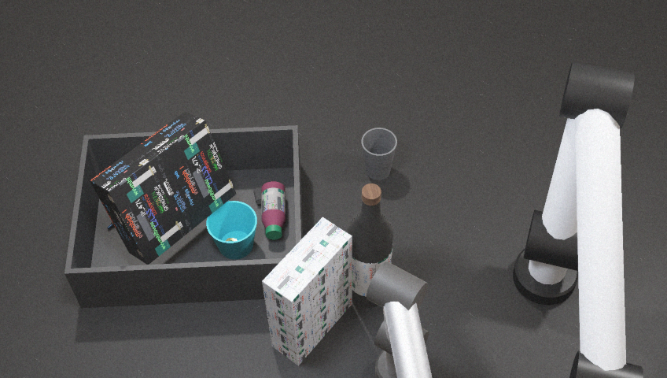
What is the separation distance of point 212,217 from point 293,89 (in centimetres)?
40.1

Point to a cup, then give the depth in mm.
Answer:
(378, 152), 1837 mm

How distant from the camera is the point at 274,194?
1.751 meters

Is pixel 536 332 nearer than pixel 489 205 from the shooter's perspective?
Yes

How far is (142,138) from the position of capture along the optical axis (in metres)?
1.757

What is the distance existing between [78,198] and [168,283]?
0.753ft

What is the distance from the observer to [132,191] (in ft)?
5.098

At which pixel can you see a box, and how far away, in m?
(164, 187), 1.597 m

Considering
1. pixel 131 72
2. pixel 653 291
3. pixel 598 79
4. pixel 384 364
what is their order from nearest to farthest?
pixel 598 79, pixel 384 364, pixel 653 291, pixel 131 72

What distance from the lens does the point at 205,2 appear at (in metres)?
2.133

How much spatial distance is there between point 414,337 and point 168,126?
24.36 inches

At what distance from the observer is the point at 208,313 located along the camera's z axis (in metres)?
1.666

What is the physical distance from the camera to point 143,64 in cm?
202.3

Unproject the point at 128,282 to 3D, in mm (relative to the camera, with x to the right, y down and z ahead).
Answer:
(-352, 160, 1612)

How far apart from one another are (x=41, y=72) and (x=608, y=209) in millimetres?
1244

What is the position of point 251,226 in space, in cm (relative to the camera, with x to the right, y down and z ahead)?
(-15.1, 6.9, 172.5)

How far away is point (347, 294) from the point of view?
1621mm

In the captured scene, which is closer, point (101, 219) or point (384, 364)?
point (384, 364)

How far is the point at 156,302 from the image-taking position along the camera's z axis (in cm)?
167.4
